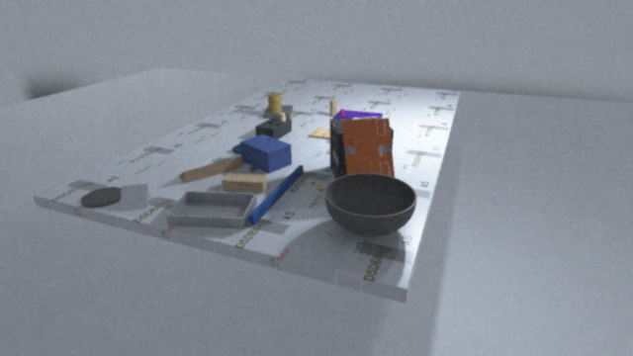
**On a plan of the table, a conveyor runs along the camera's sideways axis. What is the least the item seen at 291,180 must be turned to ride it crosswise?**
21 degrees

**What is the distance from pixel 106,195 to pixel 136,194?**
3.7 inches

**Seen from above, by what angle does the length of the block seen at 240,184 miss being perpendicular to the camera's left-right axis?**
82 degrees

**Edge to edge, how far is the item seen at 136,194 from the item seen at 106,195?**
0.4 inches

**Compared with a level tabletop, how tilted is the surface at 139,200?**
34 degrees

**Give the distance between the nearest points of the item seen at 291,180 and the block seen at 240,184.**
1.5 inches

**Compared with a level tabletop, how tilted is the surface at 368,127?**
60 degrees

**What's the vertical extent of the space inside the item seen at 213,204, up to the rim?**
0.8 inches

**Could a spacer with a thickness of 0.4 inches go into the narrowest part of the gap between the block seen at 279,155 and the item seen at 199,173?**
yes

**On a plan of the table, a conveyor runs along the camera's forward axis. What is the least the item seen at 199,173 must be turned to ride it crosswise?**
36 degrees

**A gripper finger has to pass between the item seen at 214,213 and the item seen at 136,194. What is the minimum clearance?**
3.0 inches

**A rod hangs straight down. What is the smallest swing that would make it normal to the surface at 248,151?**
89 degrees

